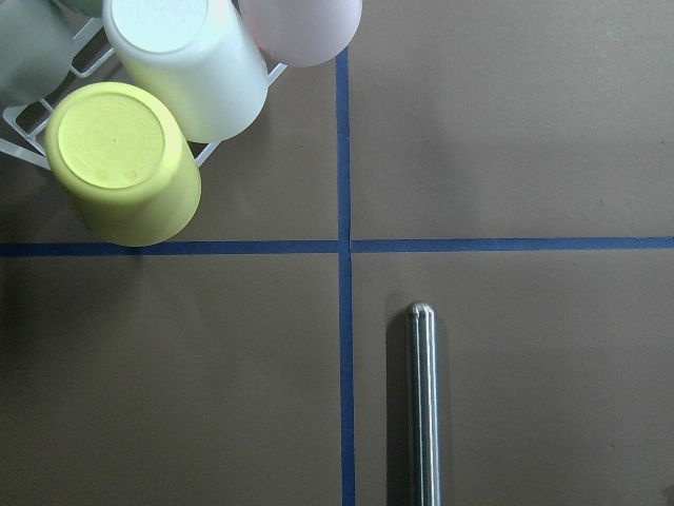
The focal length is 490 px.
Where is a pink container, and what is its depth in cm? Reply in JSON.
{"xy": [300, 32], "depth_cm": 27.1}
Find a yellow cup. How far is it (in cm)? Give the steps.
Location: (122, 163)
Edge pixels: (66, 192), (181, 135)
Size in the image = √((181 - 66)² + (192 - 135)²) = 128 px
Real size ≈ 5.6 cm
Depth = focal length · real size / size in the image = 490 · 5.6 / 128 = 21.4 cm
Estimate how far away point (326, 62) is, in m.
0.382
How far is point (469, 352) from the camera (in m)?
0.378
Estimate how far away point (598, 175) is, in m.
0.390
